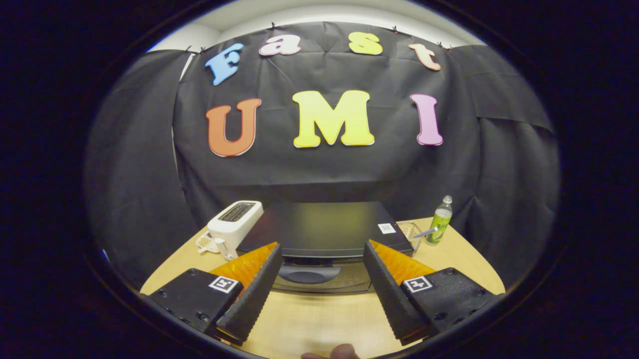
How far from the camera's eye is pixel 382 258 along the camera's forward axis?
10.8cm

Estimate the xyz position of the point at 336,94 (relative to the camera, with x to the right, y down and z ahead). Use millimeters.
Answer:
(56, -461, 615)

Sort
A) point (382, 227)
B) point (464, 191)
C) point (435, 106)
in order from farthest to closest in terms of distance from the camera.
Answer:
point (464, 191) → point (435, 106) → point (382, 227)

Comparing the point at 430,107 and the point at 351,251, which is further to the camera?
the point at 430,107

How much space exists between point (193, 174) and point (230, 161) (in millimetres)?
259

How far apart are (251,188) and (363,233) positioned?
1.785 ft

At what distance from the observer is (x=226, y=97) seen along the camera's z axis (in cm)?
58.7

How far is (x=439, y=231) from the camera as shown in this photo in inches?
15.51

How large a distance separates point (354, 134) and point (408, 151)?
25.6cm

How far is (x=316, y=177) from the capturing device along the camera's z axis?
25.90 inches

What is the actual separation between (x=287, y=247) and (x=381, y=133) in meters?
0.621

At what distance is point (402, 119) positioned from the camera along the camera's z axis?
0.624m

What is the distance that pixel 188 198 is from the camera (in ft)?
2.182

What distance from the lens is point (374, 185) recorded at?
66.7cm

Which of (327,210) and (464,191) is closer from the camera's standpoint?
(327,210)

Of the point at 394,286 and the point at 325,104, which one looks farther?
the point at 325,104

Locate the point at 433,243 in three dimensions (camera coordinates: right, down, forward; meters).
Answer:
(0.362, 0.216, 0.419)

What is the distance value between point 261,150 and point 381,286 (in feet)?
2.223

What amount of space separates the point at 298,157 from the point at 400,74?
73.3cm

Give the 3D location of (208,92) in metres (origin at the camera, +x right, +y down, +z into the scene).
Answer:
(-0.616, -0.578, 0.565)

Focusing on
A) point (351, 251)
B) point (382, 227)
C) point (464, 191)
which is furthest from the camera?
point (464, 191)

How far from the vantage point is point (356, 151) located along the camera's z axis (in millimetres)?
649

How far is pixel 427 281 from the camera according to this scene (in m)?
0.061
